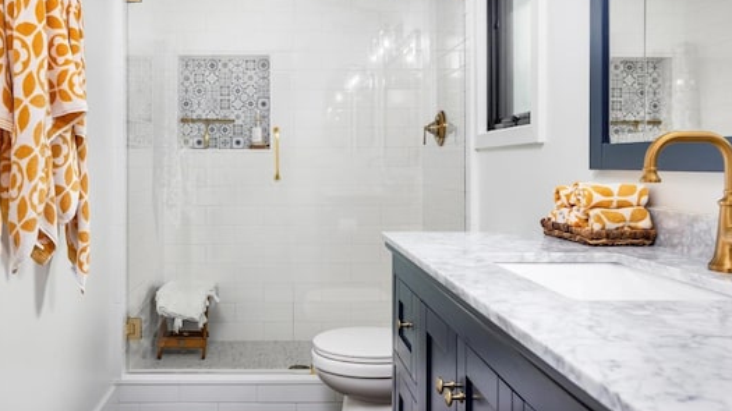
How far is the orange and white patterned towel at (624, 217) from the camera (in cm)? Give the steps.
Edges: (587, 219), (651, 217)
True size parallel to the image plane ≈ 14.5 cm
Size in pixels = √((651 − 587)² + (219 − 217)²) = 64 px
Focal length ≈ 560 px
Distance from the camera = focal length × true size / size in pixels = 560 × 14.5 / 64 = 126.9 cm
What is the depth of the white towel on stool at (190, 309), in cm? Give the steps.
Edges: (154, 300), (219, 300)
True size parallel to the image plane ≈ 31.9 cm
Size in pixels = 219 − 154 = 65 px
Distance from the camera = focal length × true size / size in pixels = 560 × 31.9 / 65 = 274.8 cm
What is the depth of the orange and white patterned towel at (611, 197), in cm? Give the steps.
Edges: (574, 196), (649, 196)
True size parallel to the image plane ≈ 17.3 cm
Size in pixels = 649 − 574 = 75 px
Distance from the camera = focal length × true size / size in pixels = 560 × 17.3 / 75 = 129.2 cm
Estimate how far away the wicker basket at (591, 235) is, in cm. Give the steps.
Edges: (542, 229), (656, 239)
True size parallel to the image plane ≈ 25.9 cm
Size in pixels = √((656 − 542)² + (239 − 229)²) = 114 px
Distance from the camera = focal length × true size / size in pixels = 560 × 25.9 / 114 = 127.2 cm
